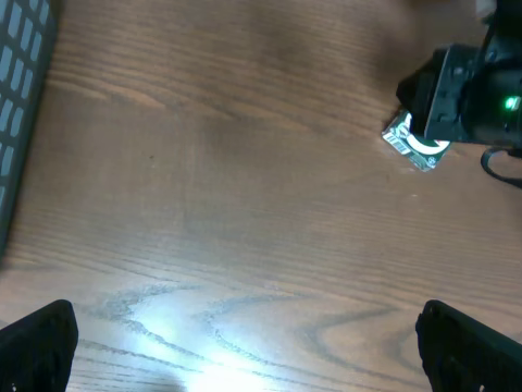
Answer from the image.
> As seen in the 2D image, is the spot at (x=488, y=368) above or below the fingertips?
below
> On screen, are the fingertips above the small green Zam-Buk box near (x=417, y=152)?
no
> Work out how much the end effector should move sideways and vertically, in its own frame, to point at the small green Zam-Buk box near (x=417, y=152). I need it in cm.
right by 18.9 cm / down by 5.4 cm
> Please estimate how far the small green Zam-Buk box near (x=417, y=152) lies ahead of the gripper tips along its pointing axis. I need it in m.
0.297 m
